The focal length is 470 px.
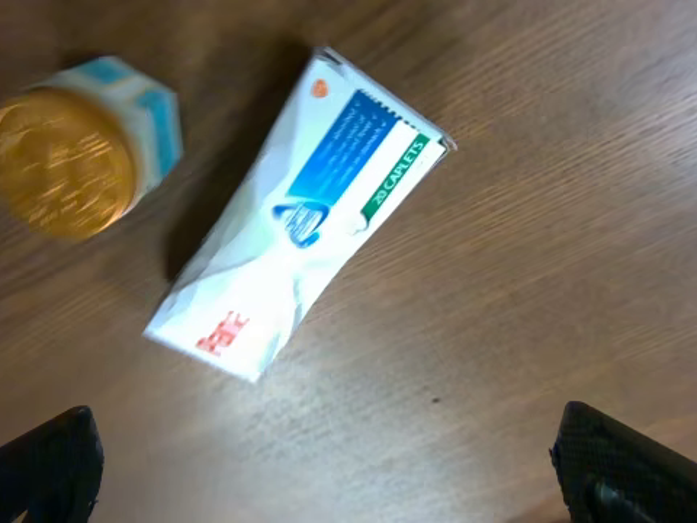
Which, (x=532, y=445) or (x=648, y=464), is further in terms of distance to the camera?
(x=532, y=445)

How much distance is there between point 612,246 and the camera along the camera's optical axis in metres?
0.198

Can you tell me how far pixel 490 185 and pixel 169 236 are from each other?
0.129 m

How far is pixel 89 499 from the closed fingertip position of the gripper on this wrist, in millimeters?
48

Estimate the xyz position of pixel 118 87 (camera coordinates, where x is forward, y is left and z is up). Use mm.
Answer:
(133, 66, 50)

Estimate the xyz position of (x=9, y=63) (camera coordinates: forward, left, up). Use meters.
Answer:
(0.156, 0.116, 0.068)

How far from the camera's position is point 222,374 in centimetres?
23.1

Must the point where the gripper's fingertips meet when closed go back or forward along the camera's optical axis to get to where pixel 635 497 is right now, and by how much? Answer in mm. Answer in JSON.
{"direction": "back", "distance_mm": 22}

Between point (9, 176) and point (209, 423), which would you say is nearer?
point (9, 176)

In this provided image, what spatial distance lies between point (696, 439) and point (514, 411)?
0.355 ft

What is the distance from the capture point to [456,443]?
0.860 ft

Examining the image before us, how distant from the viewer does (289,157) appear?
0.141 meters

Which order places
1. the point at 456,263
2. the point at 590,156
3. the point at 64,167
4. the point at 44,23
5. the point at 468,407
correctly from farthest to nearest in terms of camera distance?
the point at 468,407, the point at 456,263, the point at 590,156, the point at 44,23, the point at 64,167

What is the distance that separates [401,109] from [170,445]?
0.725 feet

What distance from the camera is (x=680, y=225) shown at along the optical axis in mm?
194

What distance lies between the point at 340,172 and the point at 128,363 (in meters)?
0.155

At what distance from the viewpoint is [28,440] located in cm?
7.5

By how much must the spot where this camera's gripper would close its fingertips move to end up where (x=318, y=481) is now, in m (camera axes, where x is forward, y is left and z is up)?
(0.182, 0.014, -0.096)

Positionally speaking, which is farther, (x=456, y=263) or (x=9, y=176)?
(x=456, y=263)

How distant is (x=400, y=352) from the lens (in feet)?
0.742

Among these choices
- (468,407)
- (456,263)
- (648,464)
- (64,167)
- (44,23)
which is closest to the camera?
(648,464)

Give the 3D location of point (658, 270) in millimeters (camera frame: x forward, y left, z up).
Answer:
(205, -133, -4)

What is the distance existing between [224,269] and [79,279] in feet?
0.287

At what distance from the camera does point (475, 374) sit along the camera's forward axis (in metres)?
0.235

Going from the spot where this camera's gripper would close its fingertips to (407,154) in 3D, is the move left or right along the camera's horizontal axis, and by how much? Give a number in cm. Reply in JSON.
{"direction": "right", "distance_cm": 2.2}

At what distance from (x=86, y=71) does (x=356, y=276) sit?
0.402ft

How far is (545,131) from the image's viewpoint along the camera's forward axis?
0.172 metres
